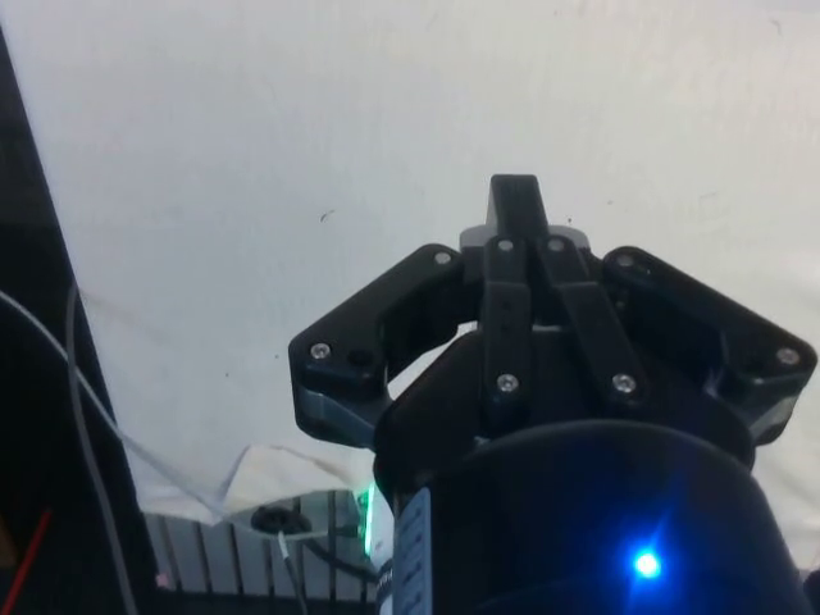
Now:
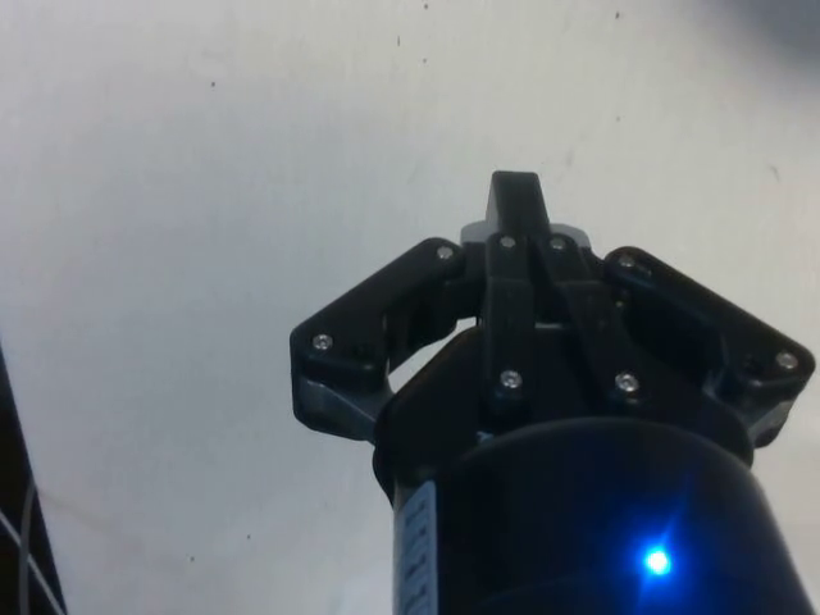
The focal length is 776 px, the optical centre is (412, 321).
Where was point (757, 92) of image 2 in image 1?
out of view
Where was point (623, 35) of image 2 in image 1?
out of view
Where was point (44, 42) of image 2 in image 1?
out of view
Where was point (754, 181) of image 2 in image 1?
[756, 33]
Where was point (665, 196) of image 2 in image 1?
[671, 46]
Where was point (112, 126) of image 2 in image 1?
out of view
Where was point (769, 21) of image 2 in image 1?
out of view
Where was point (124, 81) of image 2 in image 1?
out of view
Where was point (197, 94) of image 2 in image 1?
out of view
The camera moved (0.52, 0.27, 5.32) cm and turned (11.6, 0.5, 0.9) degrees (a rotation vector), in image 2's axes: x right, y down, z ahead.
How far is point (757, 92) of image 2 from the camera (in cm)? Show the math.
In image 1: out of view, so can't triangulate
Depth by eye ≈ 47.3 cm
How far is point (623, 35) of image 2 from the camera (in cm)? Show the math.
In image 1: out of view, so can't triangulate
Depth by eye ≈ 45.9 cm
